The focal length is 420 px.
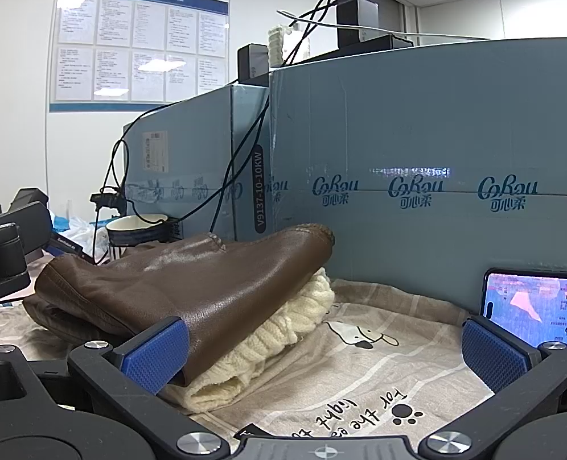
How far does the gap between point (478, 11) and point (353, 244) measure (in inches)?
160.67

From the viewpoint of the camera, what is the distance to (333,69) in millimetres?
413

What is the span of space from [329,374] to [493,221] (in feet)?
0.616

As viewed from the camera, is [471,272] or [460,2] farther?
[460,2]

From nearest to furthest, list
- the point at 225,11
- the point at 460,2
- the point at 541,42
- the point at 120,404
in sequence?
the point at 120,404 < the point at 541,42 < the point at 225,11 < the point at 460,2

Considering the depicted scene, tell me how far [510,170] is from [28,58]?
2.302 m

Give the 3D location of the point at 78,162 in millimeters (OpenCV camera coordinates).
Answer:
(-1116, -353, 2110)

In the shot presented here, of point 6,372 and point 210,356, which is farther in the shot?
point 210,356

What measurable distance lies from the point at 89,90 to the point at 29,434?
95.01 inches

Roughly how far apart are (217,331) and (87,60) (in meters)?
2.304

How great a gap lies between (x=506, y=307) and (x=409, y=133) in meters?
0.178

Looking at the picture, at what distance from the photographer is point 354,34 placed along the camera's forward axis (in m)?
0.460

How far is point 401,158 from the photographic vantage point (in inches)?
14.98

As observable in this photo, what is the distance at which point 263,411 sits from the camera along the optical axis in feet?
0.834

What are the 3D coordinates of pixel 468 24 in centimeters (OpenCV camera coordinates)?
(175.9, -200.8, 351.6)

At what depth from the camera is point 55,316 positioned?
0.316 metres

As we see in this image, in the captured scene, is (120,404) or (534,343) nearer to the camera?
(120,404)

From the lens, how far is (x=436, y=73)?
34.8 centimetres

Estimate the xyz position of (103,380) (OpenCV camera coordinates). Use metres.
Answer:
(-0.036, 0.030, 0.076)

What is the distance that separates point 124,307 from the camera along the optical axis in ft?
0.837

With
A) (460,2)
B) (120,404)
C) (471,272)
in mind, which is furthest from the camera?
(460,2)

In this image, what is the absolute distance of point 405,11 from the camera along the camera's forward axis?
3.886 m

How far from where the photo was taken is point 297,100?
1.455 feet
